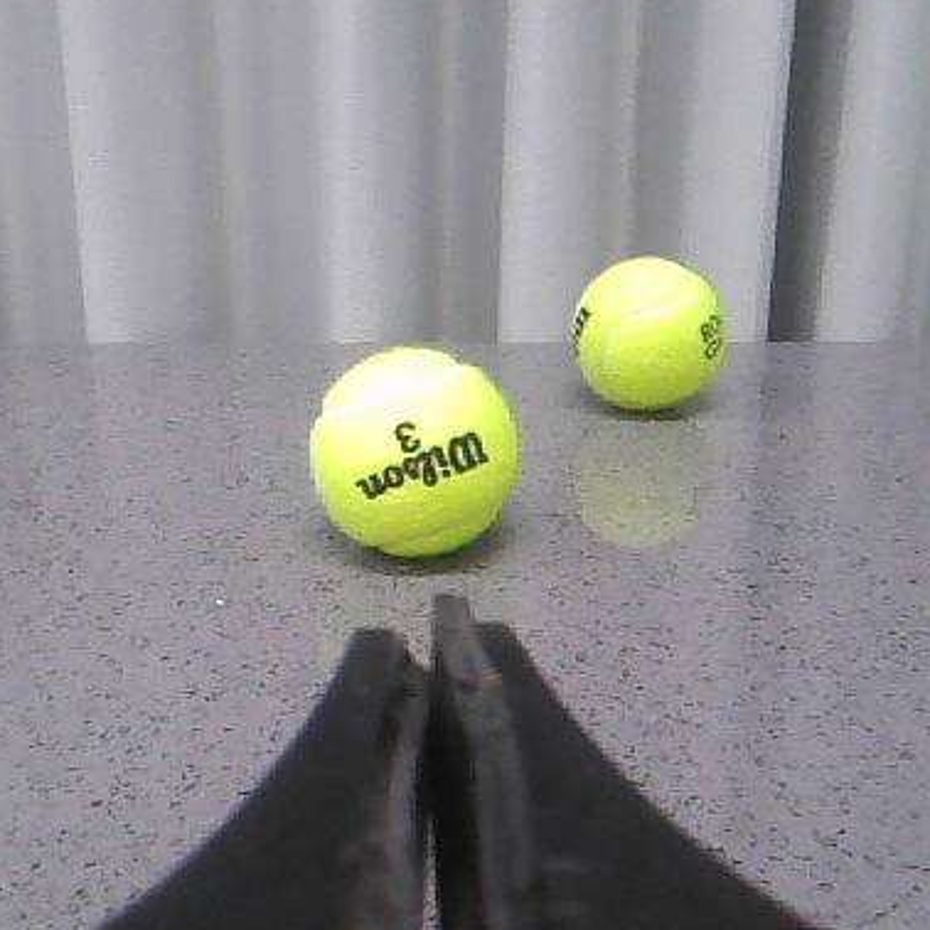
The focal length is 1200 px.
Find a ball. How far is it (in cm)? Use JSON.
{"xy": [414, 441], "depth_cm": 36.5}
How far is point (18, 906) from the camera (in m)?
0.242
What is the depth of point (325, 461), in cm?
37.7
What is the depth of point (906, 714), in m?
0.307
